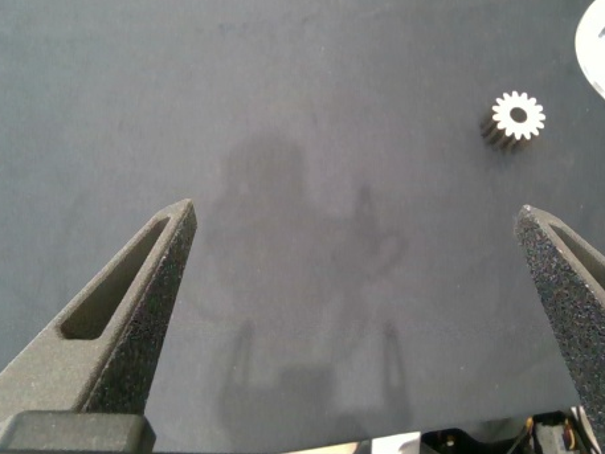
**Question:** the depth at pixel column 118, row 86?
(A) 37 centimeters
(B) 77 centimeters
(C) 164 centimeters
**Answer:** A

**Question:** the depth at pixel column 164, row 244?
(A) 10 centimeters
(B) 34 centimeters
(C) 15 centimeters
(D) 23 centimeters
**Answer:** A

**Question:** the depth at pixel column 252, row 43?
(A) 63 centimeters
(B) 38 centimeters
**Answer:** B

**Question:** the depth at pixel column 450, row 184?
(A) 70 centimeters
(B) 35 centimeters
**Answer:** B

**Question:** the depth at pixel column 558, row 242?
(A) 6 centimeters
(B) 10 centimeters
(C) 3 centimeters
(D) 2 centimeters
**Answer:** B

